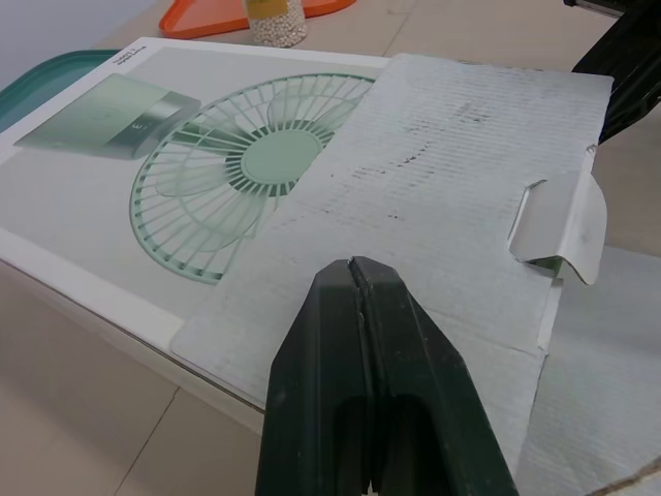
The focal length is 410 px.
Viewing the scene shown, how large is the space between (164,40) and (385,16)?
0.251 metres

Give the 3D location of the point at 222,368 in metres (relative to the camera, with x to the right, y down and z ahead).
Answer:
(-0.025, 0.027, 0.093)

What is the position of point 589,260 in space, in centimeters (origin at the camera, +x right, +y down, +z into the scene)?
(6.1, 0.3, 9.5)

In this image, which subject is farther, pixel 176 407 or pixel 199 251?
pixel 176 407

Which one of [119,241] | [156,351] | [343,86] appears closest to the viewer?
[156,351]

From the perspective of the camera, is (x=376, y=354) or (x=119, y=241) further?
(x=119, y=241)

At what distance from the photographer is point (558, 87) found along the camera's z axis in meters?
0.138

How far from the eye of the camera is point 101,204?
14.0cm

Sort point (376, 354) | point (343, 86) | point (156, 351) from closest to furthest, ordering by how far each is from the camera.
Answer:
point (376, 354) → point (156, 351) → point (343, 86)

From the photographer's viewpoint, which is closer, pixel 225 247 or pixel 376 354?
pixel 376 354

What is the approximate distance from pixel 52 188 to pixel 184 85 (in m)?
0.072

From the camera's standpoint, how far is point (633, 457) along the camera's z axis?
0.136 m

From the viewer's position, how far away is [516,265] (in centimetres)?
9.8

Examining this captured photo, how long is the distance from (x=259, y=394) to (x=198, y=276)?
4.0cm

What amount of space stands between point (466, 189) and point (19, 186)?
0.164 meters

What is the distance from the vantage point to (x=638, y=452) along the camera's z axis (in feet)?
0.449

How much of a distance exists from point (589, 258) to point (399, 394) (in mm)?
65

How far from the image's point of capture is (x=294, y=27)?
36.3cm

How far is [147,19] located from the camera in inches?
20.37

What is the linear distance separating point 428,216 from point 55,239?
0.391 ft

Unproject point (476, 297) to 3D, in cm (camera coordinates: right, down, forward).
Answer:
(3.4, 1.1, 9.4)

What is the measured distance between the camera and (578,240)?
0.095 metres

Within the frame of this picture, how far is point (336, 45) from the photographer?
368 mm
